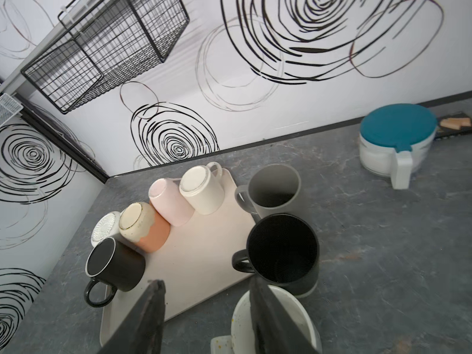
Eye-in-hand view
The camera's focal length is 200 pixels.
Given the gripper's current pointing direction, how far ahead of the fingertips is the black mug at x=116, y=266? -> Around 22.4 cm.
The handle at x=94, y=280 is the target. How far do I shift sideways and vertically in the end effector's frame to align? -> Left 22.6 cm, down 27.3 cm.
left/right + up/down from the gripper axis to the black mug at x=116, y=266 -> Left 18.2 cm, down 24.9 cm.
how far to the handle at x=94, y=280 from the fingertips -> Around 41.2 cm.
